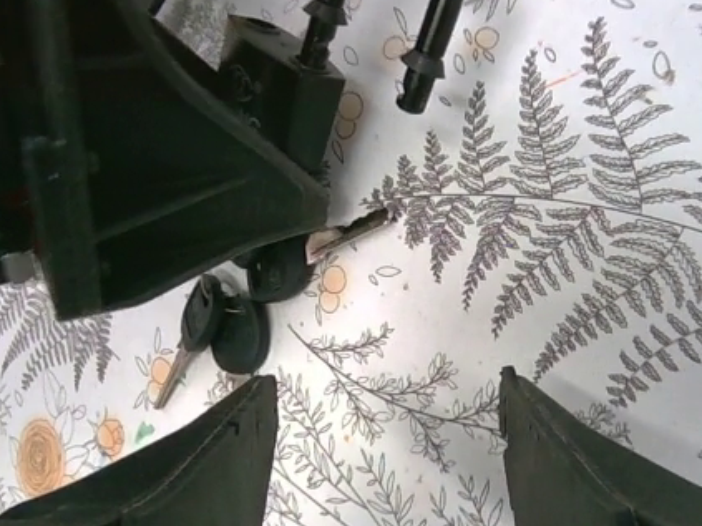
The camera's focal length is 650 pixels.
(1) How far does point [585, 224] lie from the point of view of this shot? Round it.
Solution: 18 centimeters
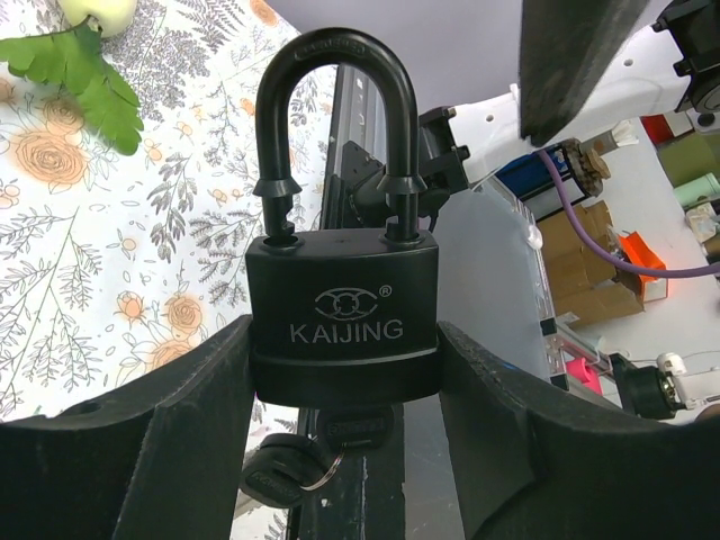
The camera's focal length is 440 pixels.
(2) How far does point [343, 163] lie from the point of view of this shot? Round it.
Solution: 54 centimeters
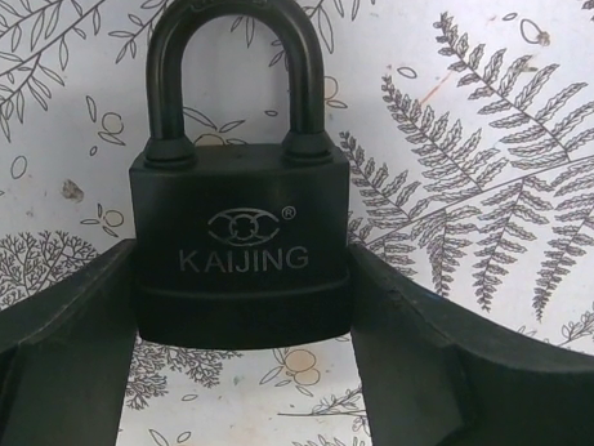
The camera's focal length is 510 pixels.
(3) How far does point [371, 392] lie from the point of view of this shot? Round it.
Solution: 12 centimeters
